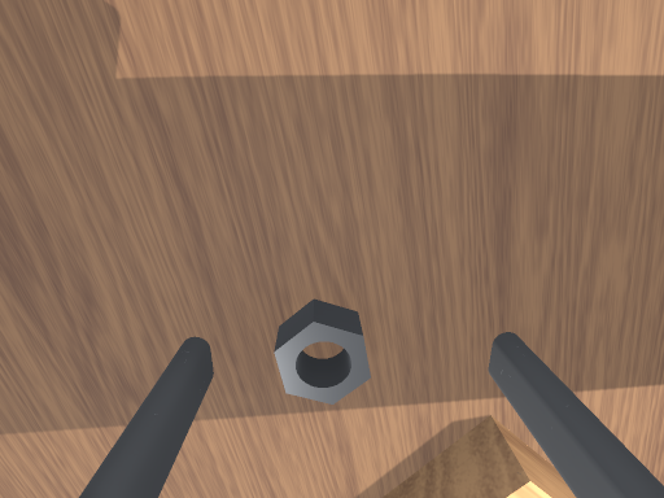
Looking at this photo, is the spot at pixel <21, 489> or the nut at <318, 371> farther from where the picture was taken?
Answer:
spot at pixel <21, 489>
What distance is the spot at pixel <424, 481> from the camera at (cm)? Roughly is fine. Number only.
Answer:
16
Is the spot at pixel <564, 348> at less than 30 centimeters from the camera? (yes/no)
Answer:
yes
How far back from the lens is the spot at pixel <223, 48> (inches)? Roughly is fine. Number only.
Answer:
4
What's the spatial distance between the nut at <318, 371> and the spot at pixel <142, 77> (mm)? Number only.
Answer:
118
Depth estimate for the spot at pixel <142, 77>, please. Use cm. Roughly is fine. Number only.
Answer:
11
